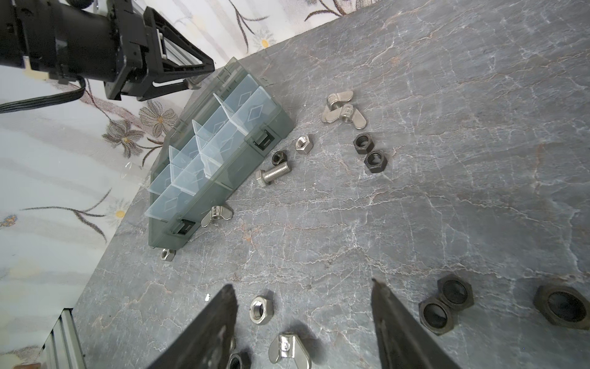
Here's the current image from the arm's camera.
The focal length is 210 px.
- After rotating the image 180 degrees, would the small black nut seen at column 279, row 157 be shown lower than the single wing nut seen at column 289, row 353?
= yes
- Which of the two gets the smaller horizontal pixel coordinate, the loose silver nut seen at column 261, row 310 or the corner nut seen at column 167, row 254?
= the corner nut
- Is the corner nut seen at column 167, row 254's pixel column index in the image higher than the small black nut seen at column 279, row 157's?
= no
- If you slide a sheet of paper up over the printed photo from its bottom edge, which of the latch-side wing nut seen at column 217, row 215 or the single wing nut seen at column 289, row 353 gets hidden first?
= the single wing nut
